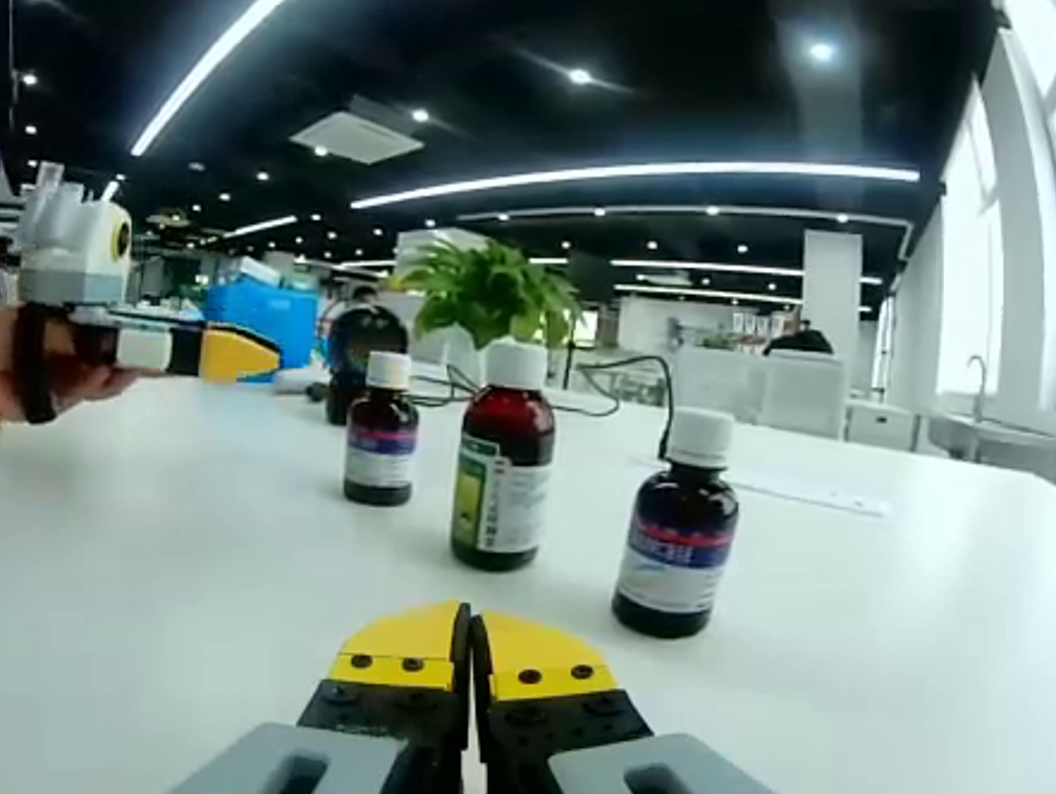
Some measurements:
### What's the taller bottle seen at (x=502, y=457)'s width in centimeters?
4.5

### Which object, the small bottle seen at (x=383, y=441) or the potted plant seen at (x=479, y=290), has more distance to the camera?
potted plant

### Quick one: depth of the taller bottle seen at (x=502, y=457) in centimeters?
23.9

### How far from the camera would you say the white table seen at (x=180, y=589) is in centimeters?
17.2

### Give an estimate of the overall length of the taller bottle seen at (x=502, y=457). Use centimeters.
11.6

